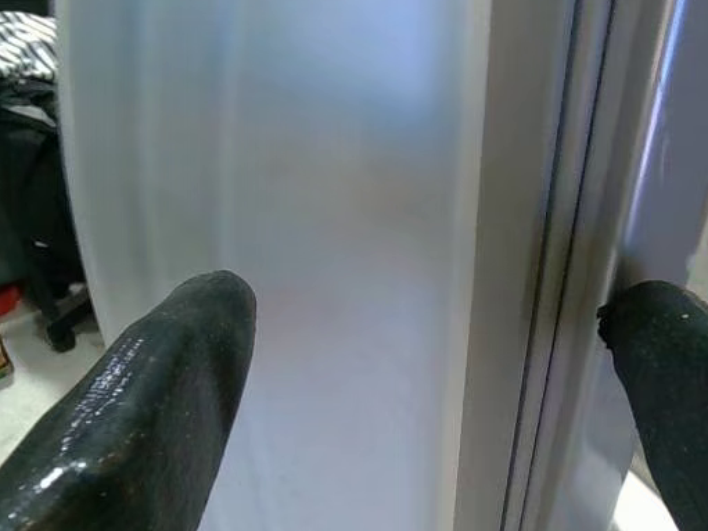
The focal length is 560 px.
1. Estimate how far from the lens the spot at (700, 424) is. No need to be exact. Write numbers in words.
three inches
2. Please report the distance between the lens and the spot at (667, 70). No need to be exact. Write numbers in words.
three inches
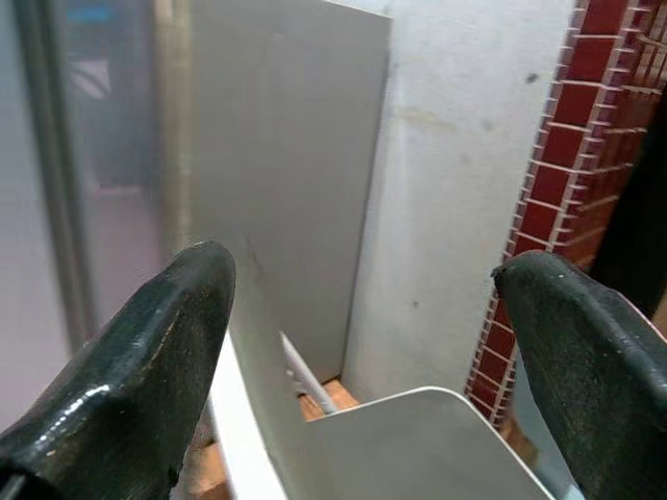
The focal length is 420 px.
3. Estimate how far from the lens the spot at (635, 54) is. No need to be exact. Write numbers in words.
twenty inches
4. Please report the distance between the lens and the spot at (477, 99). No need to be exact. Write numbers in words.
twenty-six inches
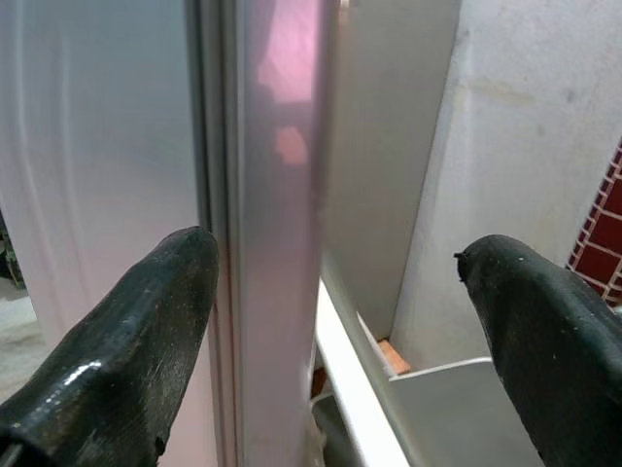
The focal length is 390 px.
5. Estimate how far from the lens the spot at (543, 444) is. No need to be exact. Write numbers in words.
three inches
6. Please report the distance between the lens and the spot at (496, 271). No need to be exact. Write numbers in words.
three inches
